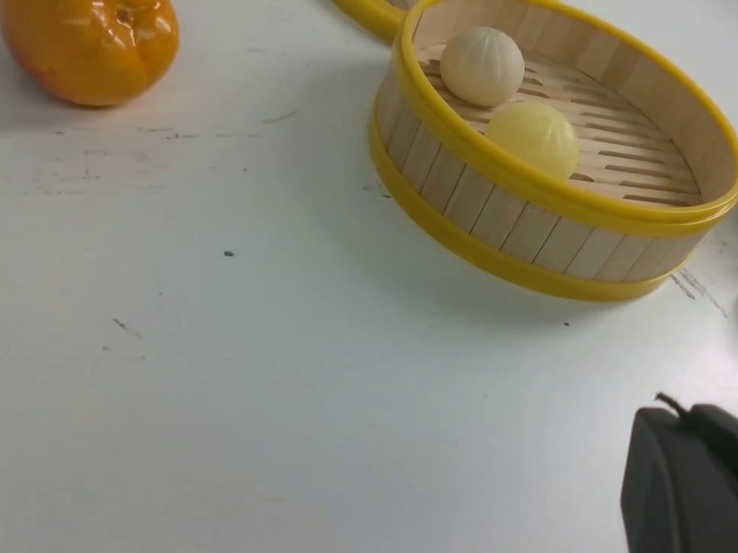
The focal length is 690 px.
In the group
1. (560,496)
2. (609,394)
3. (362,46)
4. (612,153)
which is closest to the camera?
(560,496)

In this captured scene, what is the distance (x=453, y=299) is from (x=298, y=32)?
240 millimetres

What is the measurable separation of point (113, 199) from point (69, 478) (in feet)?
0.46

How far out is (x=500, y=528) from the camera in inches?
10.79

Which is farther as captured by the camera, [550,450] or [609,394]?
[609,394]

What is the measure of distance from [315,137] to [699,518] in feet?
1.16

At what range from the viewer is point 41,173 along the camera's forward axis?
333 mm

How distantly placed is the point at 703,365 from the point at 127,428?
29.3cm

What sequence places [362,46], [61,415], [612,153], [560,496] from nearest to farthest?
[61,415]
[560,496]
[612,153]
[362,46]

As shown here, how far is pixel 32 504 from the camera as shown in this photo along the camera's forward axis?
236 millimetres

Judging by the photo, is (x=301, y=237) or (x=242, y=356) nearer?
(x=242, y=356)

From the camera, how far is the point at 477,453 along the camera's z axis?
0.29 meters

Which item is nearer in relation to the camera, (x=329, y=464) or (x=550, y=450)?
(x=329, y=464)

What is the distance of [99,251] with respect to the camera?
31.3cm

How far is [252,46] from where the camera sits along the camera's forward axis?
1.496 feet

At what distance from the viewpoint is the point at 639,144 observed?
46.3 centimetres

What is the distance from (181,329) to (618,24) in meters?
0.56

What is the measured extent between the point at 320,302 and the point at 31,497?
14.1 centimetres

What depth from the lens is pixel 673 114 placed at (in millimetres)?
470

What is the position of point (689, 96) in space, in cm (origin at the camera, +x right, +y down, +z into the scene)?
(21.4, -12.1, 45.7)

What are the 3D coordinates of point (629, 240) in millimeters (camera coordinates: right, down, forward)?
(134, -19, 351)

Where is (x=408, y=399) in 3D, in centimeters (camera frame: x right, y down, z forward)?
(1.7, 5.4, 30.3)

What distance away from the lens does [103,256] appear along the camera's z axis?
1.021ft
